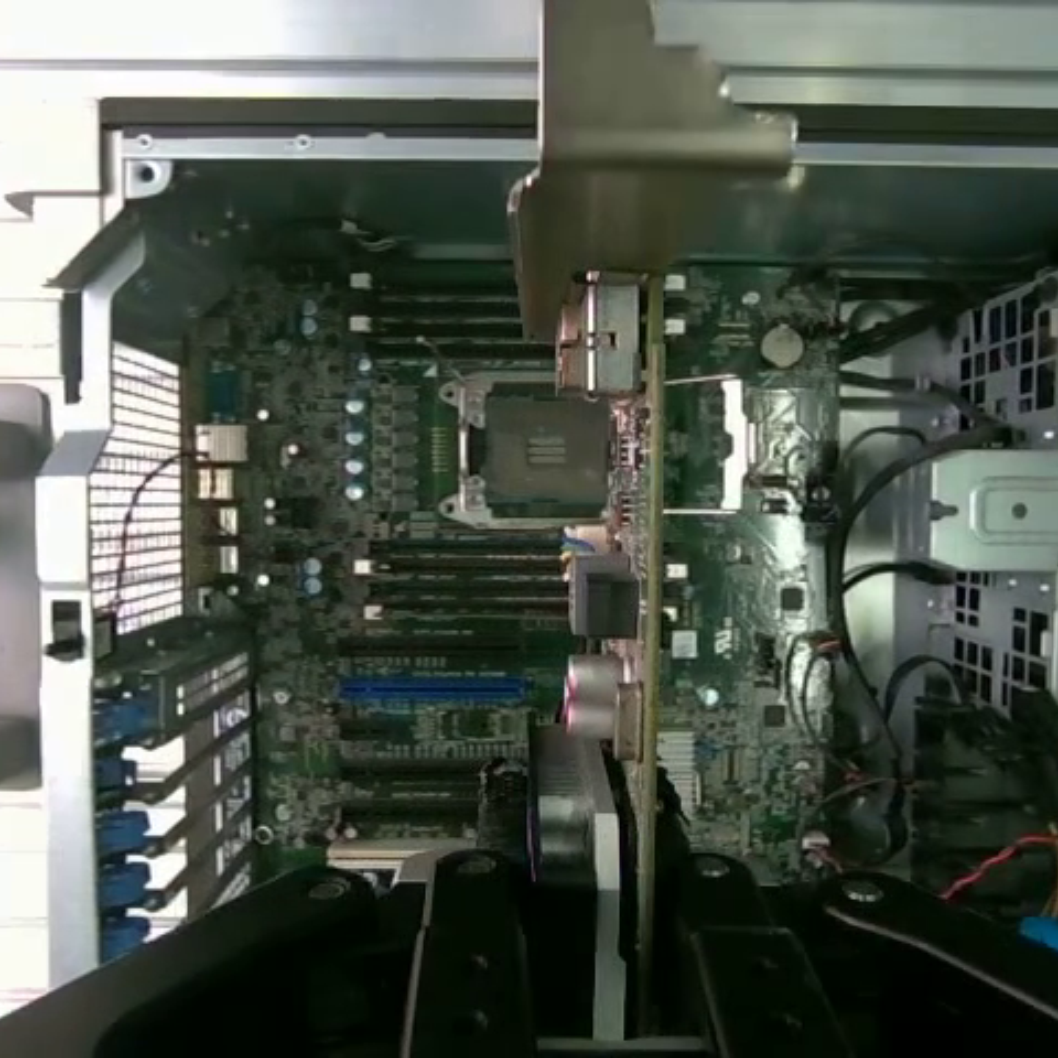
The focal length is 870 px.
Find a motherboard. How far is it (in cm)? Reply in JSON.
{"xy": [419, 490], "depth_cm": 42.3}
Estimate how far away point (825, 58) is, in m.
0.429
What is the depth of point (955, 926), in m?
0.094
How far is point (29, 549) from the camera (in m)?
0.440
